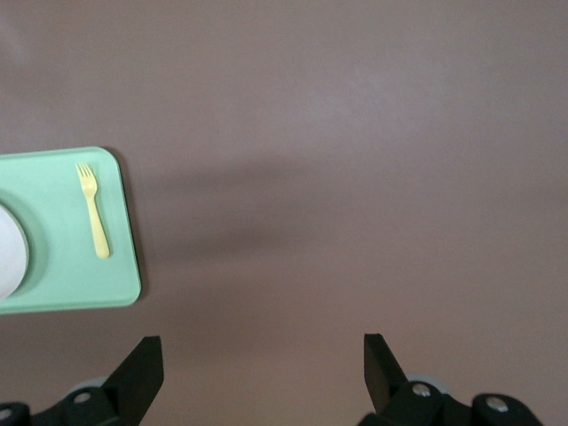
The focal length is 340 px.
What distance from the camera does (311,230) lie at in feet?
1.799

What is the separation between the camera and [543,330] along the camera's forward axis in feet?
1.863

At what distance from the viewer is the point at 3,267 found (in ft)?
1.894

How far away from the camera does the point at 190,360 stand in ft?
2.000

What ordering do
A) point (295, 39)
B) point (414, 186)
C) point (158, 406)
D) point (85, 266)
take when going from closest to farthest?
point (295, 39), point (414, 186), point (85, 266), point (158, 406)

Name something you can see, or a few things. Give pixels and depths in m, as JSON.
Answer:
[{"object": "fork", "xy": [93, 210], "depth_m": 0.549}, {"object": "tray", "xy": [80, 275], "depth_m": 0.578}]

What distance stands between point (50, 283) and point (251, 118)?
0.445 metres

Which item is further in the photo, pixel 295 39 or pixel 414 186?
pixel 414 186

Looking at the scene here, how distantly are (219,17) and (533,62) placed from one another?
0.450m

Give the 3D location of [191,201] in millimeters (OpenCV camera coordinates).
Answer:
(-151, -21, 546)

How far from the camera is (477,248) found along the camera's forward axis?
54.3cm

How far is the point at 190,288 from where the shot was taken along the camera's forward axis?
0.580m

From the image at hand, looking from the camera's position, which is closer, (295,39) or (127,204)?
(295,39)

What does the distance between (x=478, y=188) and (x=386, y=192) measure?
0.140 m

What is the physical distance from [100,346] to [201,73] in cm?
50.4

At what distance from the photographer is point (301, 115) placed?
51.1 centimetres

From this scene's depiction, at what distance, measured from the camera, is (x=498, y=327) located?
57.0 centimetres

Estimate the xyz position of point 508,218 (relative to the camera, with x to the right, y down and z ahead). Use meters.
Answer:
(0.346, 0.007, 0.530)
